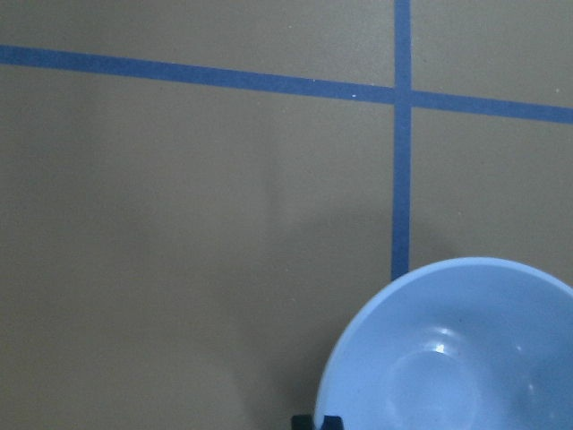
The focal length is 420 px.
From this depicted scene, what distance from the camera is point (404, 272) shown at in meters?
0.22

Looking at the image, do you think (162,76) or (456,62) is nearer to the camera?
(162,76)

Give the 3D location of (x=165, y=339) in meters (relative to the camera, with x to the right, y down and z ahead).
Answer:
(-0.059, 0.060, 0.202)

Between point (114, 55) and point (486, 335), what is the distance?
0.23 m

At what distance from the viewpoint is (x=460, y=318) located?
0.645ft

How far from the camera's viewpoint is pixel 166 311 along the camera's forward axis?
20.4 cm

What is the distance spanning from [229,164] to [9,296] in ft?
0.40

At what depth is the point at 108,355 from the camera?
7.81 inches

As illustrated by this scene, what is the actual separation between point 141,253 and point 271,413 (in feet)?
0.33

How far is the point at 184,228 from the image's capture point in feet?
0.69

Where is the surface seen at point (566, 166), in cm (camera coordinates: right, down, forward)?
(16.4, -3.0, 24.3)

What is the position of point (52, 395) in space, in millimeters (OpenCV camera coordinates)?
(-109, 83, 193)

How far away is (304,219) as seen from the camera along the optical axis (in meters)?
0.22

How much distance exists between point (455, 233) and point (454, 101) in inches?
2.99

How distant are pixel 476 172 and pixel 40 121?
233 mm

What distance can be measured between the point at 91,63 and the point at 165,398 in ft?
0.57

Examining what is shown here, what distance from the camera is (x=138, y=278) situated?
0.20 metres

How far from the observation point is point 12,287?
19.7 centimetres

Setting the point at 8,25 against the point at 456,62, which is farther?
the point at 456,62

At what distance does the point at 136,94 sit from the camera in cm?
21.5

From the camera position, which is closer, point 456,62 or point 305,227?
point 305,227
